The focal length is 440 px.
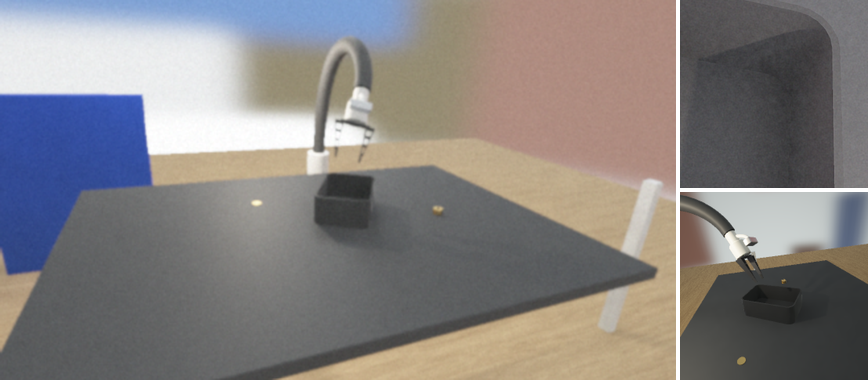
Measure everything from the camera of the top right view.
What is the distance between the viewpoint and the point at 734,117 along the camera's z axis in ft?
1.015

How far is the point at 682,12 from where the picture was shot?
27.5 centimetres

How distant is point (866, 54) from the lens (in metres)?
0.374

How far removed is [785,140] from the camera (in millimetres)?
313

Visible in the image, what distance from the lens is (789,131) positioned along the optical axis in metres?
0.317

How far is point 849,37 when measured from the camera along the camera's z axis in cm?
37.8

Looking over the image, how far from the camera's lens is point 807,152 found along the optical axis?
27.2 cm
